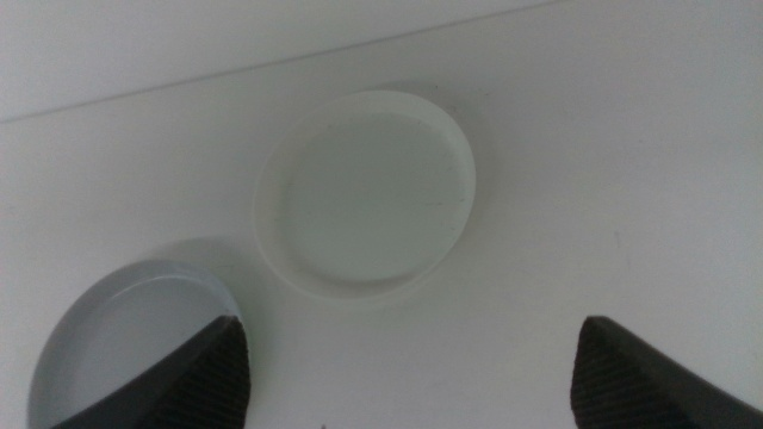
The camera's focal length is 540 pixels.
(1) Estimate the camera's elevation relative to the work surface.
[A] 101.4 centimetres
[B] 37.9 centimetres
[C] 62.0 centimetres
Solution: [B]
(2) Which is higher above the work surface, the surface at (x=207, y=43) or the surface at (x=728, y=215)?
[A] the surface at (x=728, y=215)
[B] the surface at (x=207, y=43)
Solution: [B]
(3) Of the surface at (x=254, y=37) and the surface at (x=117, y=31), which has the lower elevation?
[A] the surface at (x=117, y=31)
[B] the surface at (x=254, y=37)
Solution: [B]
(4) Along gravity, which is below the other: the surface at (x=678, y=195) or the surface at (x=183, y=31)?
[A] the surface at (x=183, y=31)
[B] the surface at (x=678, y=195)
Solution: [B]
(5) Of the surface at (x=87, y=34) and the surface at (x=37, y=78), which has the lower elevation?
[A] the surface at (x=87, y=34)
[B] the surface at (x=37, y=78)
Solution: [B]
